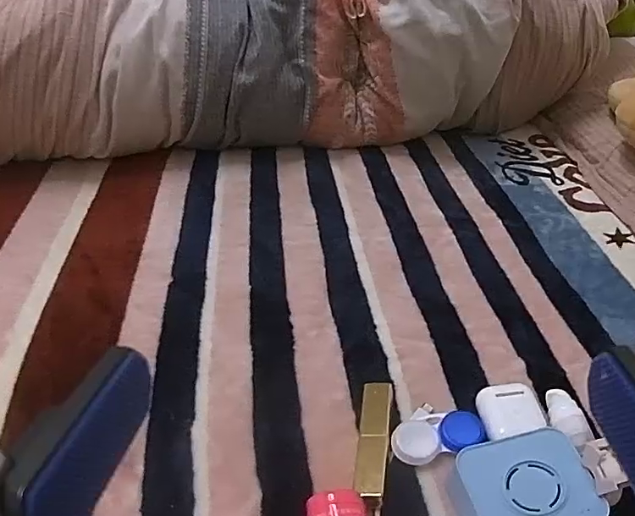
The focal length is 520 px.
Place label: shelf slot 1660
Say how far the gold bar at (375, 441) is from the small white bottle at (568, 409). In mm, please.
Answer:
136
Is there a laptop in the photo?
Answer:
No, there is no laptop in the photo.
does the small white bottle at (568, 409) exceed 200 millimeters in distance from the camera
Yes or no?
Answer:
yes
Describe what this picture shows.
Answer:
A gripper is held over a striped blanket with a few small personal items near the front and a folded or rolled quilt at the back.
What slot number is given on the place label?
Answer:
The slot number given is 1660.
